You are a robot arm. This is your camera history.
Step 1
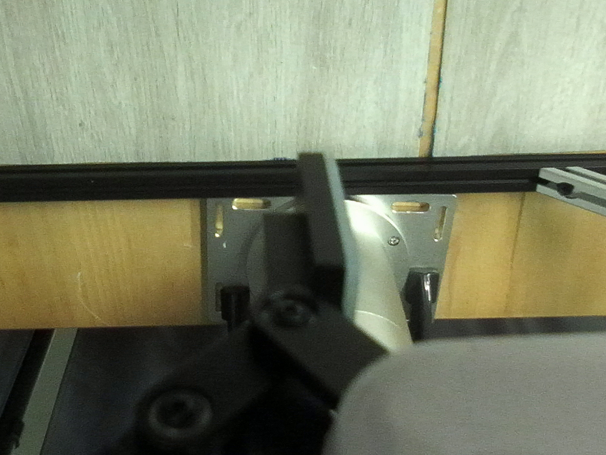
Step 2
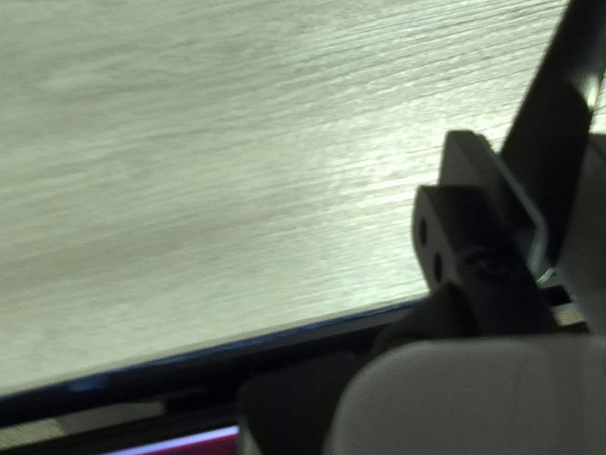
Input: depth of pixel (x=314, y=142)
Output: Around 11.3 inches.
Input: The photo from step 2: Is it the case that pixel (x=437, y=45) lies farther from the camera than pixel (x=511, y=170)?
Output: Yes.
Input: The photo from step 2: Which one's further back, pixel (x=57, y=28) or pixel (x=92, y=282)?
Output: That would be pixel (x=92, y=282).
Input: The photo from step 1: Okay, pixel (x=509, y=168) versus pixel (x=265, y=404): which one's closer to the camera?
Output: Pixel (x=265, y=404) sits closer.
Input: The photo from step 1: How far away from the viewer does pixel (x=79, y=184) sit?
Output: Maybe 19.4 inches.
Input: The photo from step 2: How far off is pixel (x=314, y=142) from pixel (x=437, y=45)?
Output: It's about 2.4 inches.
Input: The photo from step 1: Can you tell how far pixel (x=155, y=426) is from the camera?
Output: Looks like 3.7 inches.
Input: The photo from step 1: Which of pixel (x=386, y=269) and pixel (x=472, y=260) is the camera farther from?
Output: Farther: pixel (x=472, y=260)
